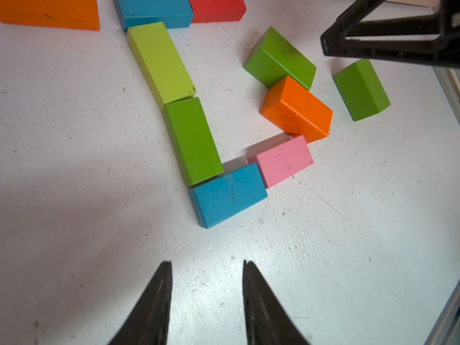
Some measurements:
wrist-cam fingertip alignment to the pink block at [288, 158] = Right by 7.4 cm, up by 0.2 cm
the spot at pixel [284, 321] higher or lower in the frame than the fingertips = Lower
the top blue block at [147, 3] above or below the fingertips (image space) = Above
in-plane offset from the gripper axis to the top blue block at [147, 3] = Left by 4.5 cm, up by 11.4 cm
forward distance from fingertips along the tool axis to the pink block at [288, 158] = 10.3 cm
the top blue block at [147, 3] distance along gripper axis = 13.4 cm
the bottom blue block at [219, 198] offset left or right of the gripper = Right by 1.1 cm
